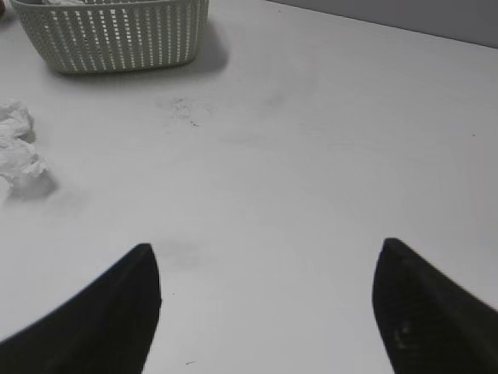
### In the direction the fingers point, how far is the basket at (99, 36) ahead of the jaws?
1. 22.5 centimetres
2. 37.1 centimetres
2

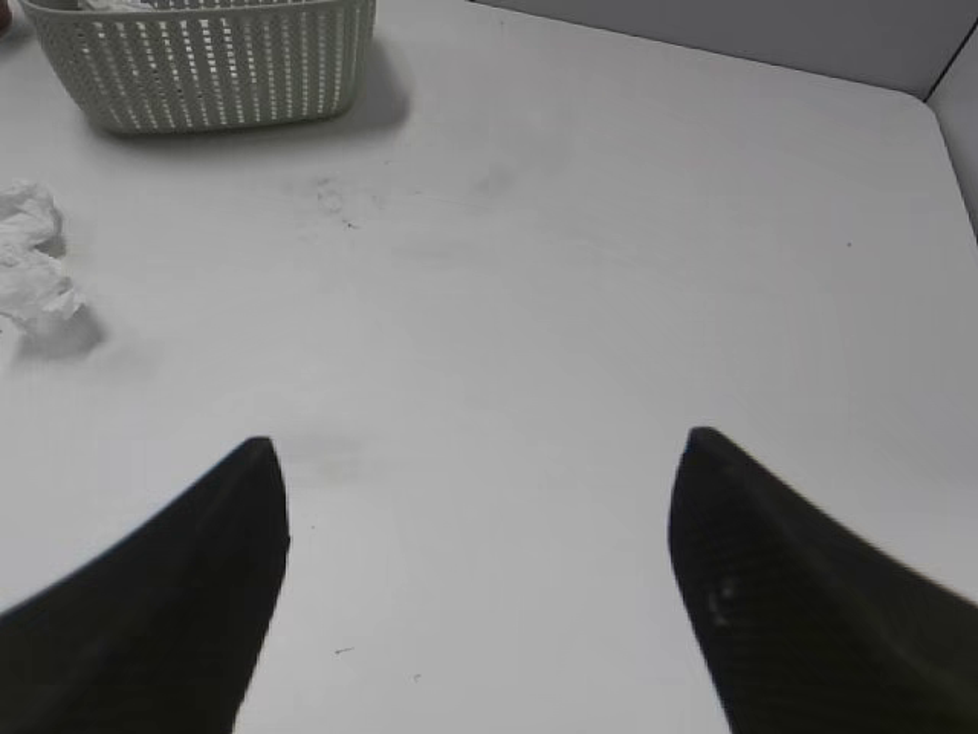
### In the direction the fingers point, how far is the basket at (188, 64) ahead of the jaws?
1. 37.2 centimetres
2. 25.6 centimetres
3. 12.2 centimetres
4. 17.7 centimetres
1

